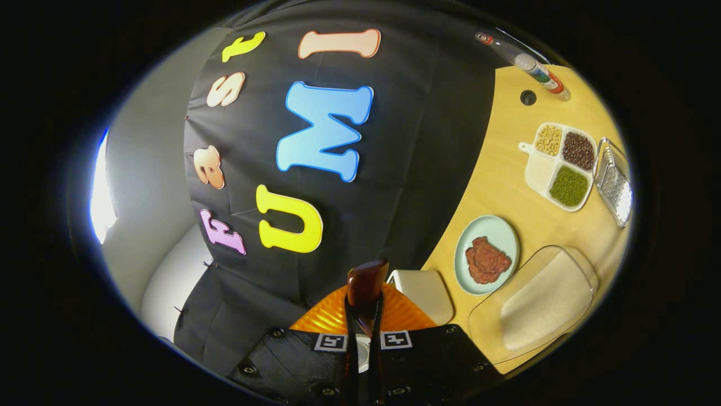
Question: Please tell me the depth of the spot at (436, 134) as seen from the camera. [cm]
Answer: ~50 centimetres

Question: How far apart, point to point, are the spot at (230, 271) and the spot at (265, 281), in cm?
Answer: ~24 centimetres

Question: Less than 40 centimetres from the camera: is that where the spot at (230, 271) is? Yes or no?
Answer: no

